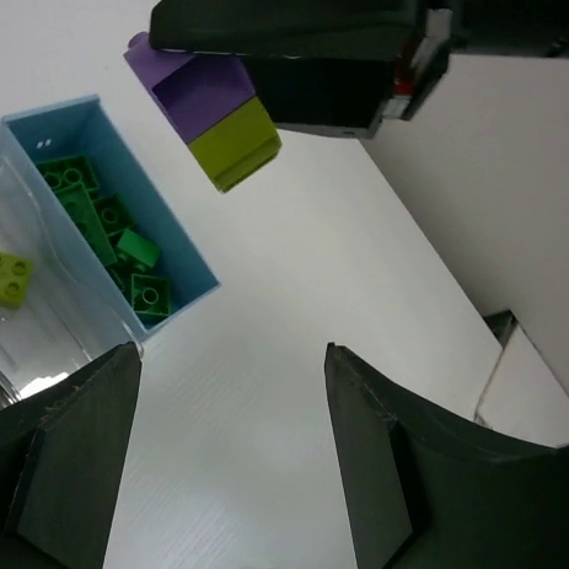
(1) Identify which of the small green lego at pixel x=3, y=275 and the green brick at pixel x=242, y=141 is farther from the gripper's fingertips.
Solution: small green lego
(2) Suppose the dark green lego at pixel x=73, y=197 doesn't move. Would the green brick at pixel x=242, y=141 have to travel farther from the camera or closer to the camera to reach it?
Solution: farther
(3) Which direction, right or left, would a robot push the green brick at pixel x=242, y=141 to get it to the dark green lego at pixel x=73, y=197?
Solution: left
